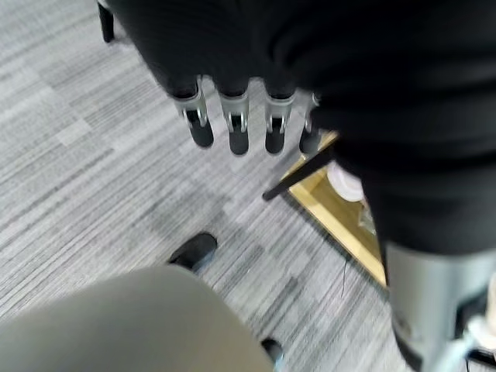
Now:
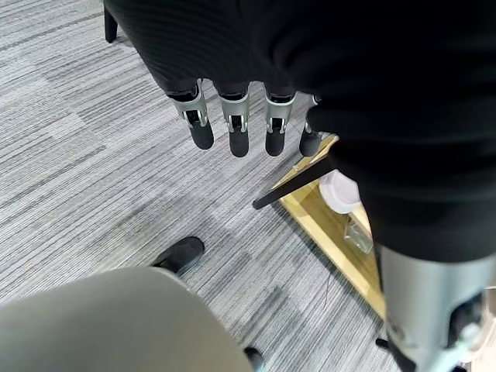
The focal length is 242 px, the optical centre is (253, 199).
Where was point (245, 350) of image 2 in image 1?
[263, 343]
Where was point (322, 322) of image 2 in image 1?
[341, 312]
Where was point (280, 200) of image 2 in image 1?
[290, 191]
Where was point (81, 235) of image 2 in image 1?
[98, 238]
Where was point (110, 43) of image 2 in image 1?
[108, 43]
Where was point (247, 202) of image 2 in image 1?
[256, 195]
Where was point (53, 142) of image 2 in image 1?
[63, 149]
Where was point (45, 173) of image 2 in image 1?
[58, 179]
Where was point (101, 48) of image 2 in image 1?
[101, 50]
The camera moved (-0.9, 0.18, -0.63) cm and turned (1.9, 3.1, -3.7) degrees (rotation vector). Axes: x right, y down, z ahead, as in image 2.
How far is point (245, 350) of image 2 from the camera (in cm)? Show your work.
Same point in image 1: (263, 343)
Lens distortion: small
With the camera's turn undone = (263, 343) rotated by (-1.9, -3.1, 3.7) degrees = (240, 354)
Disparity in x = 240 − 245 = -5 px, too small to triangulate
Estimated depth ≈ 55.7 cm
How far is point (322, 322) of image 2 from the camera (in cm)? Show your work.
Same point in image 1: (341, 312)
Lens distortion: small
With the camera's turn undone = (341, 312) rotated by (-1.9, -3.1, 3.7) degrees = (320, 325)
Disparity in y = 325 − 322 = 3 px, too small to triangulate
Estimated depth ≈ 64.2 cm
